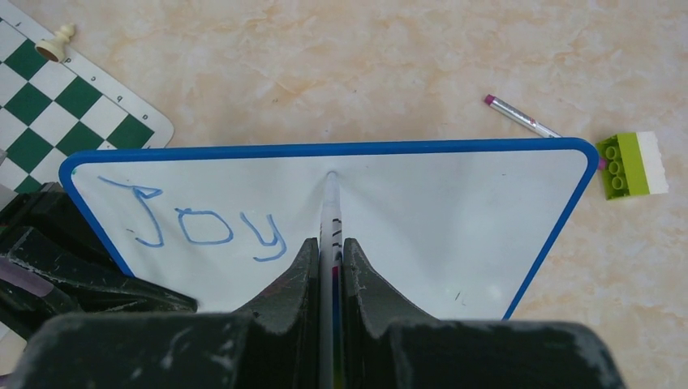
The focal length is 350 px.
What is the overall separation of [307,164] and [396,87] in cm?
23.4

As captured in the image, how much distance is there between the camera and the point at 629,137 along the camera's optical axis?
347 millimetres

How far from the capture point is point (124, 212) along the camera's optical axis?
8.13 inches

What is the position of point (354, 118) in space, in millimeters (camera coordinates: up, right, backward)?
(84, 10, -378)

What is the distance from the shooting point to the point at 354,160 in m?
0.188

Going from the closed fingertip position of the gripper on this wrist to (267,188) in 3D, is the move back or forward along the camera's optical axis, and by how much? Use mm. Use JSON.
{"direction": "forward", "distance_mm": 50}

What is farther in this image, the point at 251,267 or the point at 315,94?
the point at 315,94

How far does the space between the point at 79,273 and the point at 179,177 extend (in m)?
0.103

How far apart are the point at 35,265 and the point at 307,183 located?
0.166 metres

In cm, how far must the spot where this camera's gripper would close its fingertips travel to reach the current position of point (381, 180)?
6.3

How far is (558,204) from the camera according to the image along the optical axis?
8.58 inches

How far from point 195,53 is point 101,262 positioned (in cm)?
25.4

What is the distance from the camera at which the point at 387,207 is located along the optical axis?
0.698 feet

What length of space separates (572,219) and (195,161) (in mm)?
365

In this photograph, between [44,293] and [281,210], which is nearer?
[44,293]

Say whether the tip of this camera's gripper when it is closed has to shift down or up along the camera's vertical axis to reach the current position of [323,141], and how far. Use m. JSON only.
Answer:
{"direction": "up", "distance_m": 0.080}

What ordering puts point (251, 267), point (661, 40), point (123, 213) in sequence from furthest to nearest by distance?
point (661, 40)
point (251, 267)
point (123, 213)

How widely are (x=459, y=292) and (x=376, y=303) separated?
22.0 cm

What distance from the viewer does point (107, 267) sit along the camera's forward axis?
0.786ft

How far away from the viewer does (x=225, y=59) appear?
0.388 metres

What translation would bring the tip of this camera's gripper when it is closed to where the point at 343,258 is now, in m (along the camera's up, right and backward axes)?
(0.000, 0.004, 0.034)

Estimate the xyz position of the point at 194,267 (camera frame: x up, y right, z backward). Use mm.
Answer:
(-49, -105, -244)

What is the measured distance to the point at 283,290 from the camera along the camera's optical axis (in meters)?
0.087

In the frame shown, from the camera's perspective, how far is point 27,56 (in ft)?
1.257

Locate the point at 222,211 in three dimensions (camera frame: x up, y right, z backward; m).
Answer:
(-0.008, -0.073, -0.209)

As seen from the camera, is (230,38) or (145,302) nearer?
(145,302)

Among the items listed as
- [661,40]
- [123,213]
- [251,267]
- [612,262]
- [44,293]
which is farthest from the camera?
[661,40]
